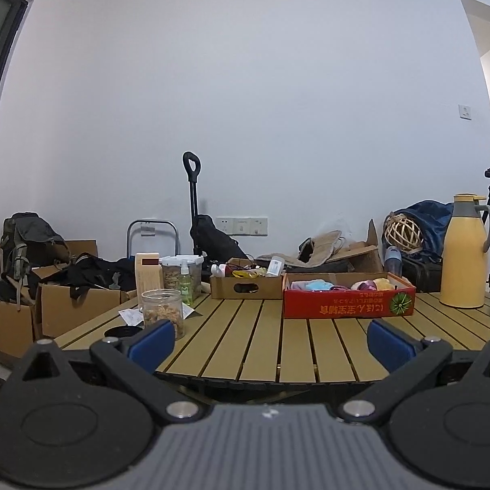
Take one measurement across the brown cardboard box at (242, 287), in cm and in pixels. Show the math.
True size ≈ 21.3 cm
Endpoints: (210, 287), (282, 287)
Size in the image = 282 − 210 = 72 px
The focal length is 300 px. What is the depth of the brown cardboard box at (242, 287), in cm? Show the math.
Depth = focal length × true size / size in the image = 300 × 21.3 / 72 = 88.8 cm
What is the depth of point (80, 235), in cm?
150.8
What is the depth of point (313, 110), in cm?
141.8
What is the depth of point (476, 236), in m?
0.670
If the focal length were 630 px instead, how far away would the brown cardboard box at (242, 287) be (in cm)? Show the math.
Depth = focal length × true size / size in the image = 630 × 21.3 / 72 = 186.4 cm
